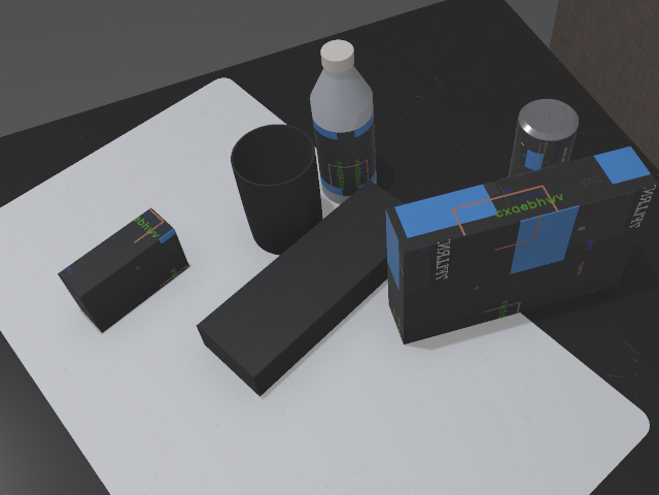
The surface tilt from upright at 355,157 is 0°.
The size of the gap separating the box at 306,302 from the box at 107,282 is 82 mm.
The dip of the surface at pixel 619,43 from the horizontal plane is 90°.
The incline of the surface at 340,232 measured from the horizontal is 0°.
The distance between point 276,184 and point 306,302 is 112 mm.
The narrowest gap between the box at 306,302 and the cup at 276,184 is 6 mm.
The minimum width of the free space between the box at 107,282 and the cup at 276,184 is 70 mm.
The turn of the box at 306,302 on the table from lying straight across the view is 45°.
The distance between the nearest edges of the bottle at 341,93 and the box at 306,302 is 7 mm.
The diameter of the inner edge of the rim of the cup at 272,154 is 76 mm.
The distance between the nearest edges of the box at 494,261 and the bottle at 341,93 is 132 mm.
